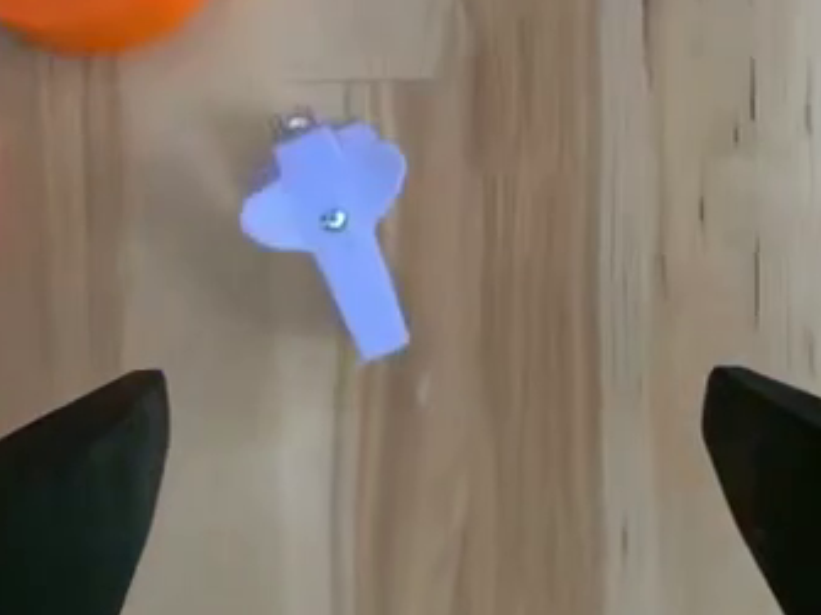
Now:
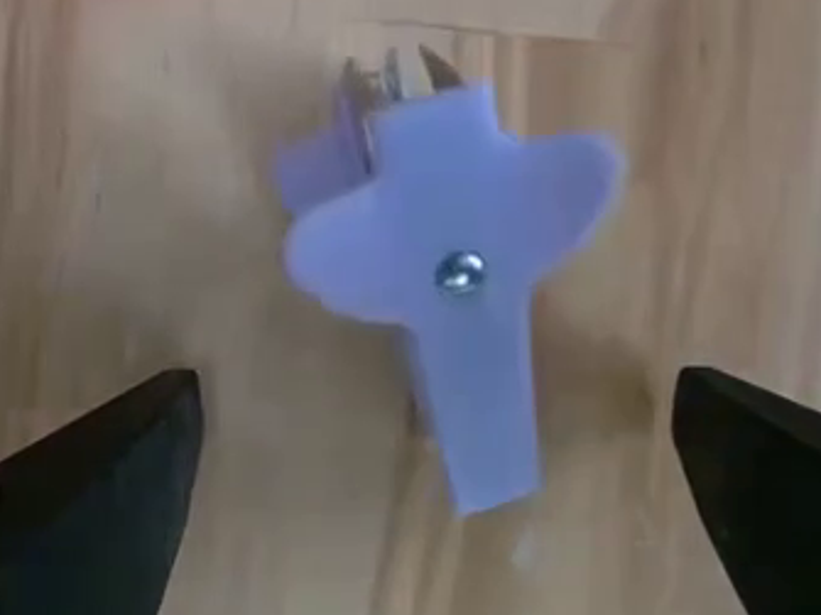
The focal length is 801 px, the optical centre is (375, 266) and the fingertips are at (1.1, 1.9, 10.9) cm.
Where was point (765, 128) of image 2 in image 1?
[545, 120]
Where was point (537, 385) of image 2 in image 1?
[398, 281]
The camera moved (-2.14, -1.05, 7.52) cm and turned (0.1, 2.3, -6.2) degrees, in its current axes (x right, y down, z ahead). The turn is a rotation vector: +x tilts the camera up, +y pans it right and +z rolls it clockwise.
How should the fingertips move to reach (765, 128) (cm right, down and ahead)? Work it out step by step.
In image 1: (545, 120)
Lens distortion: small
Corrected for the turn = (545, 120) rotated by (-0.1, -2.3, 6.2) degrees = (526, 140)
Parallax in x = 526 - 765 = -239 px
Pixels from centre = 526 - 375 = 151 px
Depth = (focal length * move right - pixels from centre * move ahead) / parallax = (801 * (-2.14) - 151 * 7.52) / (-239) = (-1714.14 - 1135.52) / (-239) = -2849.66 / (-239) = 11.9 cm
Right of the camera = (x - centre x) * depth / focal length = (765 - 375) * 11.9 / 801 = 5.8 cm
Down from the camera = (y - centre y) * depth / focal length = (128 - 266) * 11.9 / 801 = -2.1 cm
From the fingertips = (right, down, depth) - fingertips = (5.8, -2.1, 11.9) - (1.1, 1.9, 10.9) = (4.7, -4.0, 1.0) cm
Would the fingertips close on that exact spot? no
